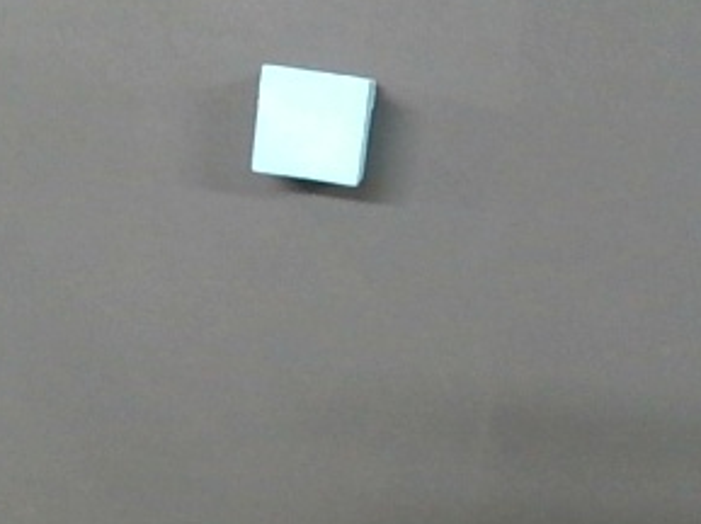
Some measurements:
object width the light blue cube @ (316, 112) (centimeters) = 6.2
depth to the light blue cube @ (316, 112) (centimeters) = 51.6
